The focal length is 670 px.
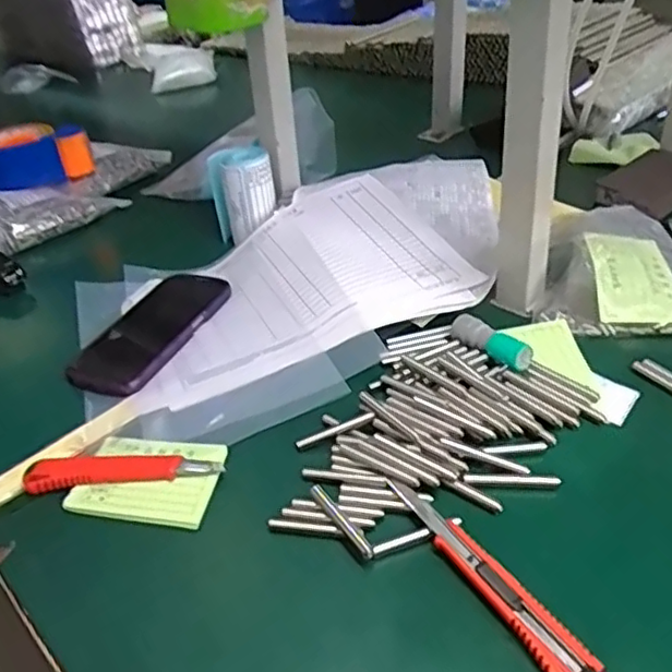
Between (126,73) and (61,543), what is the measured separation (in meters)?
1.572

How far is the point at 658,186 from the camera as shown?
2.427ft

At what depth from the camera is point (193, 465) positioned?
474 millimetres

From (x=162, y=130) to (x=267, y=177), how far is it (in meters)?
0.758

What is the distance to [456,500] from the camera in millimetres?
443

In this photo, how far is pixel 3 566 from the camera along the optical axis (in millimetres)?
429

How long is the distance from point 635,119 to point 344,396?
662 millimetres

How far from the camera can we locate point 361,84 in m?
1.359

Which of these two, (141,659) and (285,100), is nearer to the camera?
(141,659)

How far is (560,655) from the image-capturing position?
14.05 inches

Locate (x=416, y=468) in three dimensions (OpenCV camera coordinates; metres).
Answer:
(0.051, 0.085, 0.456)

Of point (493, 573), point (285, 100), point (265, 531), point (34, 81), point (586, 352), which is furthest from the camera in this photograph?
point (34, 81)

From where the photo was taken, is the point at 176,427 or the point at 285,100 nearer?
the point at 176,427

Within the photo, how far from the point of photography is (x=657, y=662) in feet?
1.183

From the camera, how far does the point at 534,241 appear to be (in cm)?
57.0

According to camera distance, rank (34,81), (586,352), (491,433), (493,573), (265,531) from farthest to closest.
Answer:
(34,81)
(586,352)
(491,433)
(265,531)
(493,573)

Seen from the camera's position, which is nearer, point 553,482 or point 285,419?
point 553,482

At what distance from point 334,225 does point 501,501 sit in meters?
0.343

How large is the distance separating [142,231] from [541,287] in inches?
19.40

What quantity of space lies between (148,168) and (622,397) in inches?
28.38

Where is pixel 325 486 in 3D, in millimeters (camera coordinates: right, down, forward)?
(-8, 98, 458)

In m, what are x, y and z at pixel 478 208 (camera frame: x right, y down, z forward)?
(0.145, -0.132, 0.699)

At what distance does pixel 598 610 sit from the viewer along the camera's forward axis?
384 millimetres
